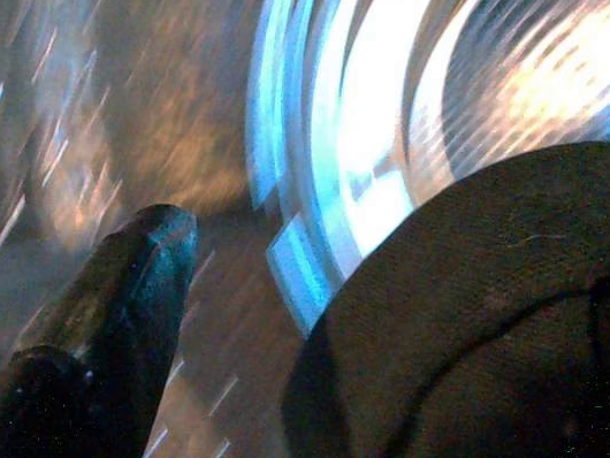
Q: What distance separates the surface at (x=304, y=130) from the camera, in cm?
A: ~41.6 centimeters
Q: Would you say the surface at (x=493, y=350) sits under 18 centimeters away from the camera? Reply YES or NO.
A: YES
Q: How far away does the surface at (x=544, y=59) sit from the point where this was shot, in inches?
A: ~16.7 inches
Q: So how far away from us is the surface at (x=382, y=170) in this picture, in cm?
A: ~45.3 centimeters
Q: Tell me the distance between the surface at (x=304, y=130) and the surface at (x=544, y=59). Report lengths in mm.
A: ~227 millimeters
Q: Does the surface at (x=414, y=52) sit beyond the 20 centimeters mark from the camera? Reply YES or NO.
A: YES
